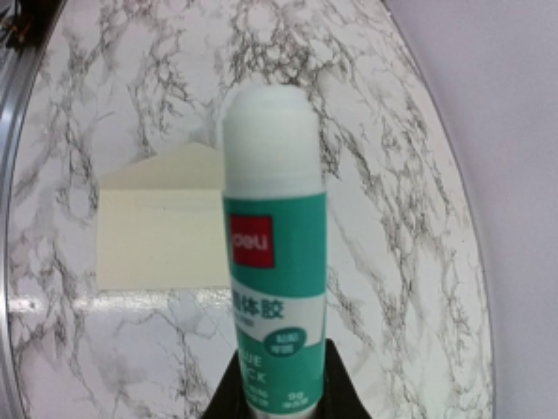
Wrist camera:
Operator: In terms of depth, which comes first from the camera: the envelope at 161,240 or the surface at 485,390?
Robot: envelope at 161,240
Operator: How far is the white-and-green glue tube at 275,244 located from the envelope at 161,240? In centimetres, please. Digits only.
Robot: 28.5
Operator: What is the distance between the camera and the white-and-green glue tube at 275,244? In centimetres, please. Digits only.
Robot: 4.9
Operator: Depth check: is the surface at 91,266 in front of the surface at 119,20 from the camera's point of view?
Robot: Yes
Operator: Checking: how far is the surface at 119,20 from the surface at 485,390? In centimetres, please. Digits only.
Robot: 89.3
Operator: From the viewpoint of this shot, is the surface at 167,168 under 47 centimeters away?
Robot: Yes
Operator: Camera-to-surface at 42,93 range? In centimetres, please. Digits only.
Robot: 30.7
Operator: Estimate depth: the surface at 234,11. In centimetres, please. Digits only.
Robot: 44.6
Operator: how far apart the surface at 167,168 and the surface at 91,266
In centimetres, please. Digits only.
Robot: 14.1
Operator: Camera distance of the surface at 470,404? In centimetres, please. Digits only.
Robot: 36.2
